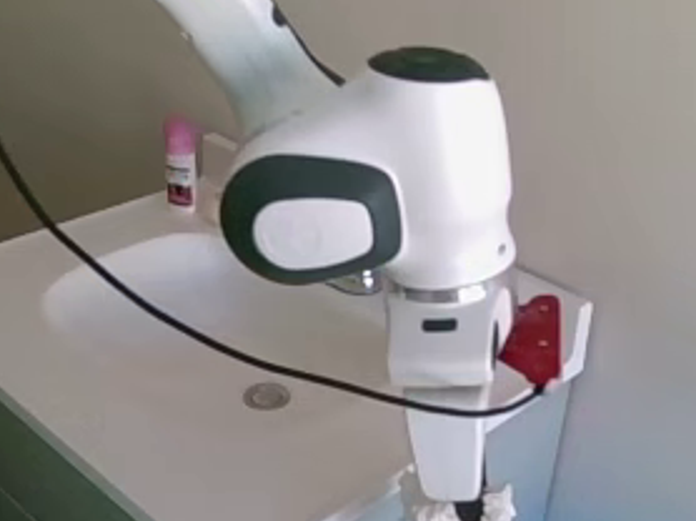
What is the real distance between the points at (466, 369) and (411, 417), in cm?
4.6
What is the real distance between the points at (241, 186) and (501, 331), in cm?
18.4
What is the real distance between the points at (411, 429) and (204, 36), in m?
0.289
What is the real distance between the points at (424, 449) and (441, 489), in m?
0.031
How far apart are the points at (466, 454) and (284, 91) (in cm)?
27.2
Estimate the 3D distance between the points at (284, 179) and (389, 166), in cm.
6.1
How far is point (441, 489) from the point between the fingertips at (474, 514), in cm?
14.4
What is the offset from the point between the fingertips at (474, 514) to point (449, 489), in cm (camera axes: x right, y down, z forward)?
-3.3, -3.5, -13.6
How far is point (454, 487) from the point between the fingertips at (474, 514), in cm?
14.6
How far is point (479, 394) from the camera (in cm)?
59.0
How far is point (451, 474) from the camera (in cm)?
60.7
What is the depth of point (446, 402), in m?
0.592
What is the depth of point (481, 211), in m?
0.583
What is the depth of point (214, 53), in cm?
64.8
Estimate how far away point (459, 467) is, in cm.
60.4
